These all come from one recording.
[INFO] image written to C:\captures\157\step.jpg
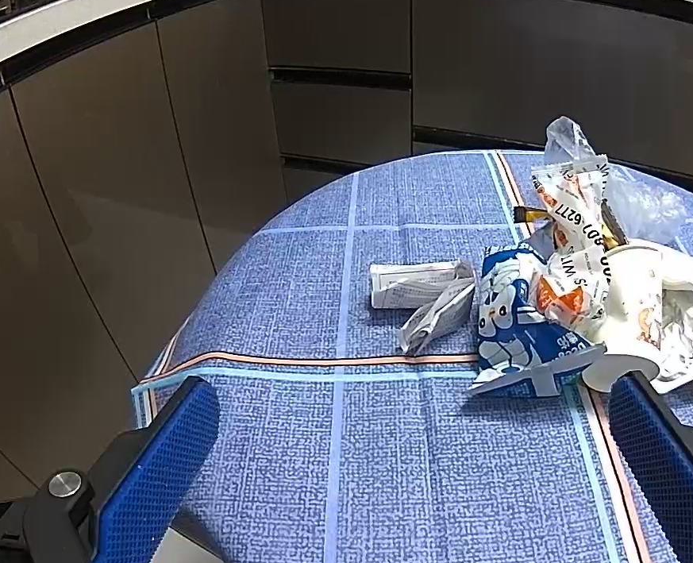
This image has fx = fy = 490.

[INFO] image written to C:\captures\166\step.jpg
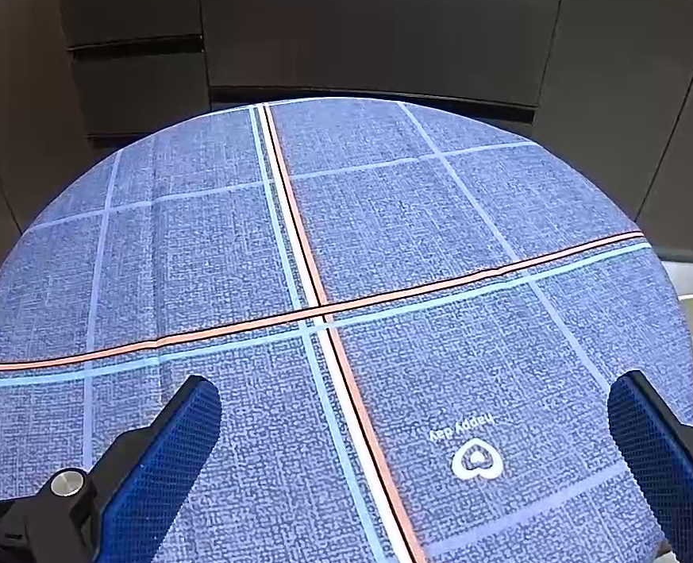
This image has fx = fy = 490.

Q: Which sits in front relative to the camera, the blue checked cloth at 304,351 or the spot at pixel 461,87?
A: The blue checked cloth at 304,351
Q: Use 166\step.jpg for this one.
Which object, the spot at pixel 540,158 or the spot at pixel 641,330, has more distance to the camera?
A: The spot at pixel 540,158
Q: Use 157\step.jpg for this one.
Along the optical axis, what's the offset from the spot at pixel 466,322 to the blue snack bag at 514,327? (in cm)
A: About -6.2 centimeters
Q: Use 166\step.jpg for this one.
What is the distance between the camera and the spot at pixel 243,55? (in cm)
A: About 87.6 centimeters
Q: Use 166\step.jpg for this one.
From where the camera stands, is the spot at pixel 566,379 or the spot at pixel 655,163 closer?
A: The spot at pixel 566,379
